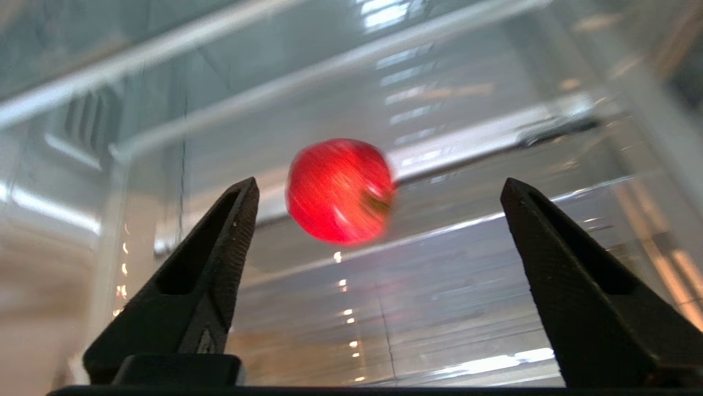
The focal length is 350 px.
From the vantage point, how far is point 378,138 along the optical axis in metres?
0.339

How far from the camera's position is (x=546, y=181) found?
0.323 meters

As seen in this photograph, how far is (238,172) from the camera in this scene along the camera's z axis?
0.364m
